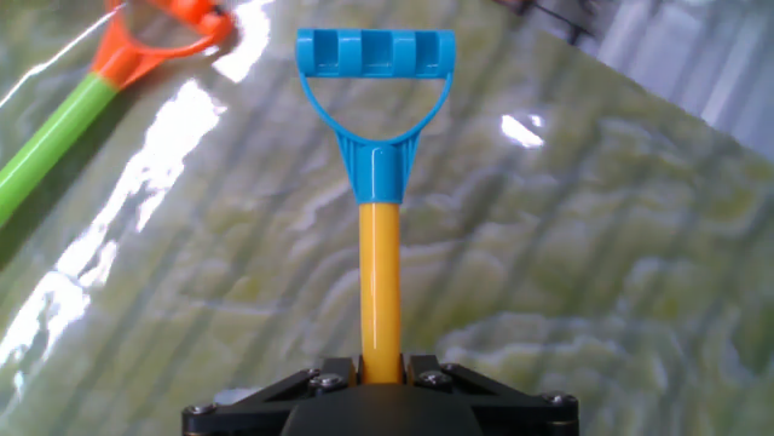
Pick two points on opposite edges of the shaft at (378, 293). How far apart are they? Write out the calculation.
True size: about 1.1 cm
Edges: (361, 293), (400, 293)
Apparent size = 400 - 361 = 39 px
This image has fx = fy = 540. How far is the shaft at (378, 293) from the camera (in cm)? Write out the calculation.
Distance = focal length * true size / apparent size = 540 * 1.1 / 39 = 15.2 cm
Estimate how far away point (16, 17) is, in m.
0.372
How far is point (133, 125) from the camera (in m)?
0.365
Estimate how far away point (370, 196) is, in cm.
16.1
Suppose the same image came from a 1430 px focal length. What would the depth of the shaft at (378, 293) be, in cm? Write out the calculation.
Distance = focal length * true size / apparent size = 1430 * 1.1 / 39 = 40.3 cm
